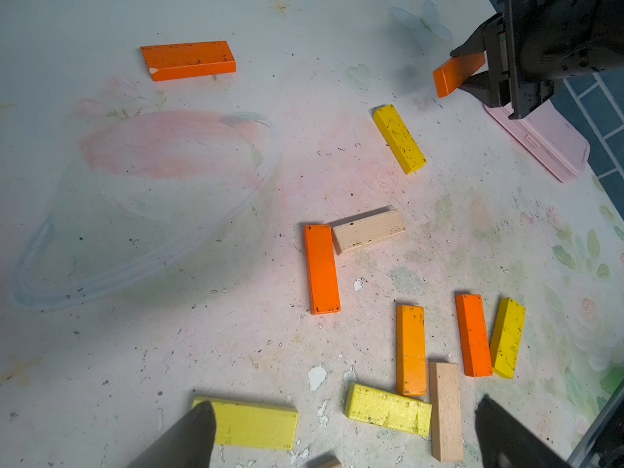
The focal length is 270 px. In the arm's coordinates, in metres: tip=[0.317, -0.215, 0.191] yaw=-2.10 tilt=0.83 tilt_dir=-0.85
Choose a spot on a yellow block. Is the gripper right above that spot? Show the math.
Yellow block: at (252, 425)
Spot straight below the gripper: (286, 363)
Offset right in the picture ≈ -0.028 m
Offset up in the picture ≈ -0.044 m
Picture right, in the arm's axes = (cos(yaw), sin(yaw)) = (cos(-2.10), sin(-2.10)) = (-0.505, -0.863)
Picture up, in the arm's axes = (-sin(yaw), cos(yaw)) = (0.863, -0.505)
Move = offset right × picture right + offset up × picture up = -0.028 × (-0.505, -0.863) + (-0.044) × (0.863, -0.505) = (-0.024, 0.046) m
Goal = tip + move = (0.317, -0.215) + (-0.024, 0.046) = (0.293, -0.169) m
Distance to move = √((-0.024)² + 0.046²) = 0.052 m
Lined up (within 0.02 m)? 0.052 ≥ 0.02, so no
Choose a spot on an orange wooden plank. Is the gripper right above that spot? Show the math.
Orange wooden plank: at (475, 348)
Spot straight below the gripper: (286, 363)
Offset right in the picture ≈ 0.216 m
Offset up in the picture ≈ 0.011 m
Picture right, in the arm's axes = (cos(yaw), sin(yaw)) = (cos(-2.10), sin(-2.10)) = (-0.505, -0.863)
Picture up, in the arm's axes = (-sin(yaw), cos(yaw)) = (0.863, -0.505)
Move = offset right × picture right + offset up × picture up = 0.216 × (-0.505, -0.863) + 0.011 × (0.863, -0.505) = (-0.100, -0.192) m
Goal = tip + move = (0.317, -0.215) + (-0.100, -0.192) = (0.217, -0.407) m
Distance to move = √((-0.100)² + (-0.192)²) = 0.216 m
Lined up (within 0.02 m)? 0.216 ≥ 0.02, so no
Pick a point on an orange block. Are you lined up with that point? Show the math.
Orange block: at (175, 61)
Spot straight below the gripper: (286, 363)
Offset right in the picture ≈ -0.136 m
Offset up in the picture ≈ 0.286 m
Picture right, in the arm's axes = (cos(yaw), sin(yaw)) = (cos(-2.10), sin(-2.10)) = (-0.505, -0.863)
Picture up, in the arm's axes = (-sin(yaw), cos(yaw)) = (0.863, -0.505)
Move = offset right × picture right + offset up × picture up = -0.136 × (-0.505, -0.863) + 0.286 × (0.863, -0.505) = (0.315, -0.027) m
Goal = tip + move = (0.317, -0.215) + (0.315, -0.027) = (0.632, -0.242) m
Distance to move = √(0.315² + (-0.027)²) = 0.316 m
Lined up (within 0.02 m)? 0.316 ≥ 0.02, so no
